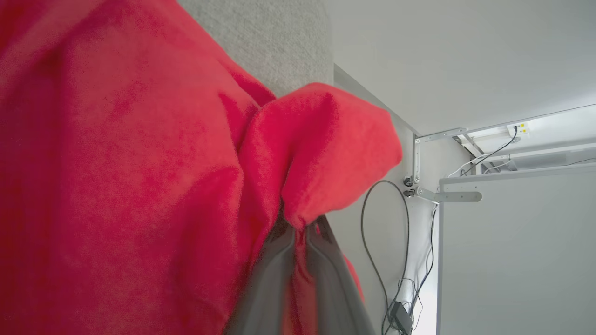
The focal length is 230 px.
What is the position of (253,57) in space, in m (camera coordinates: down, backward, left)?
(-0.082, -0.170, 0.032)

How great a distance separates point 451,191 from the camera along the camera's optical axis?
95.1 cm

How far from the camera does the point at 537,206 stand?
0.74 metres

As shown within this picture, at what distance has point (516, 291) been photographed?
28.75 inches

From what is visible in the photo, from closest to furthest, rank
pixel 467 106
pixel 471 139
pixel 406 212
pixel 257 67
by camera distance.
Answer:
pixel 257 67 → pixel 467 106 → pixel 406 212 → pixel 471 139

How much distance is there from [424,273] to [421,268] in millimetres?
41

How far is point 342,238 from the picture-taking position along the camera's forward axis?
69.5 cm

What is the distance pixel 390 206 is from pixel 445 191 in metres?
0.29

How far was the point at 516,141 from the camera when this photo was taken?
3.792 ft

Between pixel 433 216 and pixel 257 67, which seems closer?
pixel 257 67

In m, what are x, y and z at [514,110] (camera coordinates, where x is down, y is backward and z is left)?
(-0.177, -0.683, -0.674)

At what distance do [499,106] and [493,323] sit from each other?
736mm

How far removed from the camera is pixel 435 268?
1.03 m

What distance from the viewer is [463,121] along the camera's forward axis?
0.78 meters

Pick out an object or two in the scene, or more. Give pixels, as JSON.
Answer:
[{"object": "red shirt", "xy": [116, 163]}]

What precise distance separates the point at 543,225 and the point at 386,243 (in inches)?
19.87

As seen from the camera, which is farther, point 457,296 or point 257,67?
point 457,296

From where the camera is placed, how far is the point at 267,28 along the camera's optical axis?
0.587 feet
